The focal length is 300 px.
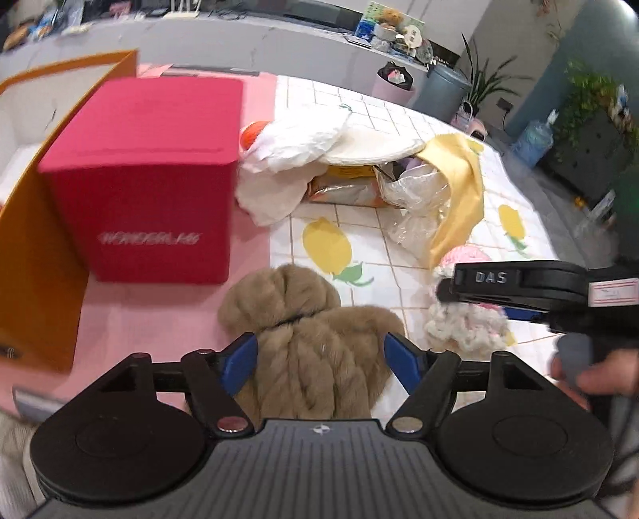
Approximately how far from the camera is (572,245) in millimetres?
1514

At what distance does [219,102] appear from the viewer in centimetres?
17.1

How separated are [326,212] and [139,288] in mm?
197

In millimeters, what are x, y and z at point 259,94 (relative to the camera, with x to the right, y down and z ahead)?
(-99, -280, 420)

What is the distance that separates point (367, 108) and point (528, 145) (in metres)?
2.28

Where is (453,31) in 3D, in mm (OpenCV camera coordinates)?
(864, -1535, 1349)

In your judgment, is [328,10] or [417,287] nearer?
[417,287]

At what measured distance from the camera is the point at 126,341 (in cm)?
17.9

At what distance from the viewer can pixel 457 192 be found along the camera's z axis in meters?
0.25

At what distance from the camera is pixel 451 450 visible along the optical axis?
50 millimetres

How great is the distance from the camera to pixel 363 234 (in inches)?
12.08

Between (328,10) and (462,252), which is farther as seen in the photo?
(328,10)

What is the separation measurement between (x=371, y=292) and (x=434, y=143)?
0.17 meters

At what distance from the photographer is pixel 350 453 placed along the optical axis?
0.172ft

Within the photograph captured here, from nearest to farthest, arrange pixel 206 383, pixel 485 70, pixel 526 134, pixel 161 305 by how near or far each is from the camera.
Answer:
1. pixel 206 383
2. pixel 161 305
3. pixel 485 70
4. pixel 526 134

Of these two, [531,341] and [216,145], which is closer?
[216,145]

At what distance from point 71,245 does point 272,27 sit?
5.178 feet

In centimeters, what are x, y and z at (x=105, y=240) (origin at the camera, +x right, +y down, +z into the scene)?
(-14.2, -1.7, 15.9)

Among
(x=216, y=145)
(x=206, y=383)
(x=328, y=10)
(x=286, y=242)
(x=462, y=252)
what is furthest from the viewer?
(x=328, y=10)

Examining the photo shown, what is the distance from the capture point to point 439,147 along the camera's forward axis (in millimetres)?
266

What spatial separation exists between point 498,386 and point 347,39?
181.1 centimetres

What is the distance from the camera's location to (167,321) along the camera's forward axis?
0.649 ft

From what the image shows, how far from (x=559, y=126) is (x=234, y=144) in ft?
9.44
